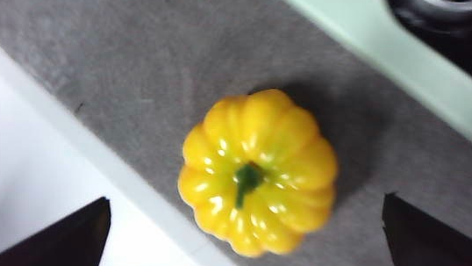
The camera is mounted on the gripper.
Prompt: How far forward is the pumpkin at (x=257, y=171), measured from the fingertips along where the gripper points? A rough figure will do.
Response: Roughly 6 centimeters.

